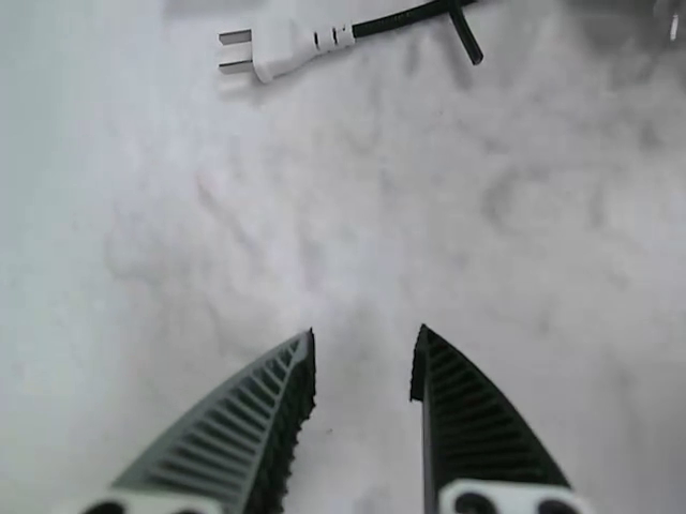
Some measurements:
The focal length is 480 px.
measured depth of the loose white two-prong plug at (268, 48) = 181mm.
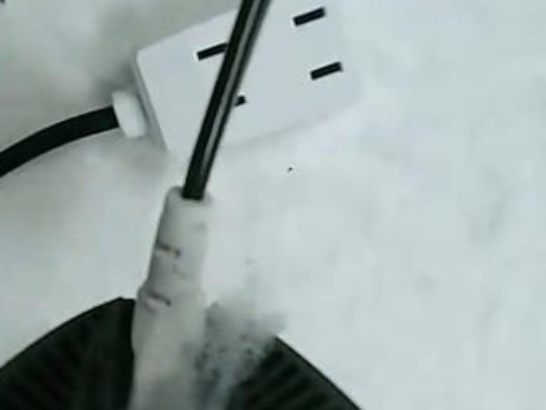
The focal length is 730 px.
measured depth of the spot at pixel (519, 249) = 188mm.
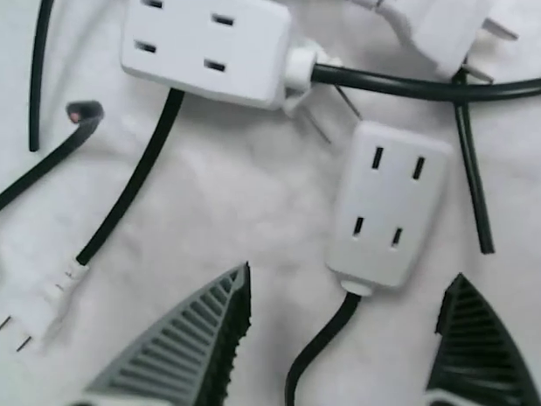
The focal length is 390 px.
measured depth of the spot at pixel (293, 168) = 146mm.
